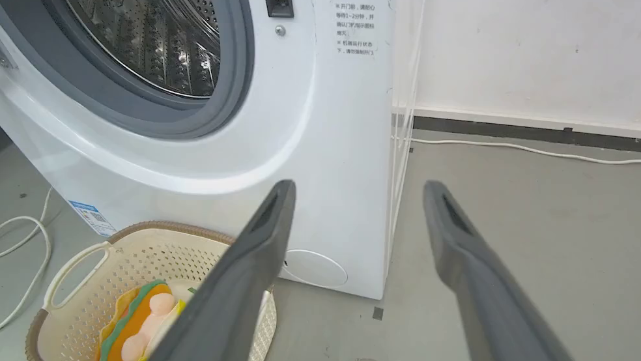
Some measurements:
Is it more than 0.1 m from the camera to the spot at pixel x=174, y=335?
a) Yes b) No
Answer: b)
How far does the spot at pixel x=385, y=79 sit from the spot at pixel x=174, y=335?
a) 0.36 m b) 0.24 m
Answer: b)
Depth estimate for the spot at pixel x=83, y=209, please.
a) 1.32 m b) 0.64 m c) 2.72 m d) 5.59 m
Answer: b)
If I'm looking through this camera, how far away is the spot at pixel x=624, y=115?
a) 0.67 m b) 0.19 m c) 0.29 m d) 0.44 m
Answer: a)
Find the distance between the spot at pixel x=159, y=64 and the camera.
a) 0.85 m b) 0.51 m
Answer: b)
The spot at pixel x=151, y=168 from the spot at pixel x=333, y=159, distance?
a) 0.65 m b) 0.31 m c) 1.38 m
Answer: b)
